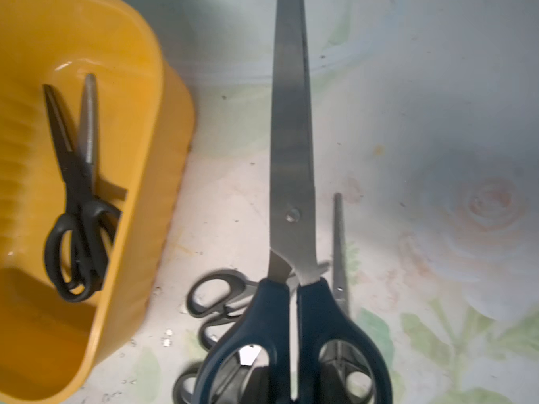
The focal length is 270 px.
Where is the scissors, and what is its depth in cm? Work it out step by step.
Pixel: (89, 214)
Opposite edges: (81, 103), (82, 300)
Size in pixels = sqrt((82 - 81)^2 + (300 - 103)^2) = 197 px
Physical size ≈ 15.5 cm
Distance from the camera = focal length * physical size / size in pixels = 270 * 15.5 / 197 = 21.2 cm
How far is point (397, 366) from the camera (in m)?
0.205
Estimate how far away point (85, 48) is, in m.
0.219
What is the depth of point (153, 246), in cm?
20.3
